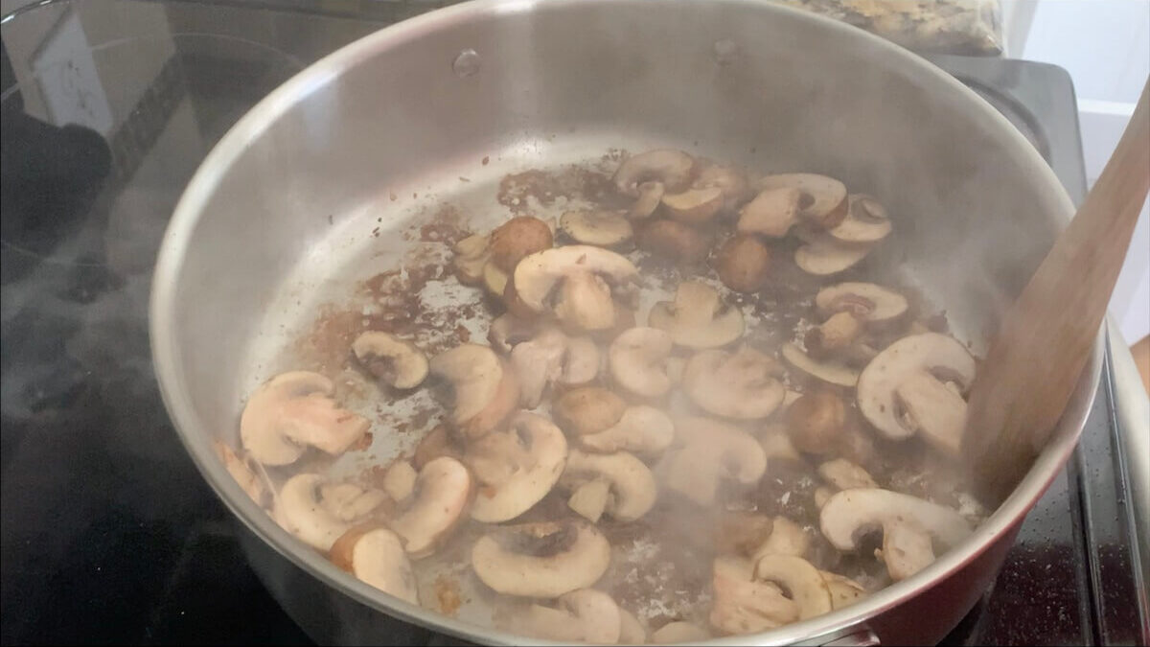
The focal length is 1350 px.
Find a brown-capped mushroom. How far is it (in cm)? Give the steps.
Pixel: (297, 419)
Edge pixels: (240, 422), (366, 418)
Size in pixels = sqrt((366 - 240)^2 + (422 - 418)^2) = 126 px
Real size ≈ 4.2 cm
Distance from the camera = focal length * real size / size in pixels = 1350 * 4.2 / 126 = 45.0 cm
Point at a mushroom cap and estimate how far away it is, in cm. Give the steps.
Pixel: (540, 559)
Edge pixels: (471, 563), (609, 553)
Size in pixels = sqrt((609 - 471)^2 + (563 - 553)^2) = 138 px
Real size ≈ 4.1 cm
Distance from the camera = focal length * real size / size in pixels = 1350 * 4.1 / 138 = 40.1 cm
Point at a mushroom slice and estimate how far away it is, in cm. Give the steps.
Pixel: (895, 525)
Edge pixels: (818, 513), (965, 538)
Size in pixels = sqrt((965 - 818)^2 + (538 - 513)^2) = 149 px
Real size ≈ 4.4 cm
Distance from the camera = focal length * real size / size in pixels = 1350 * 4.4 / 149 = 39.9 cm
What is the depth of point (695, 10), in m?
0.523
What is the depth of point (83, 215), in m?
0.507
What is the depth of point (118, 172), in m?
0.523
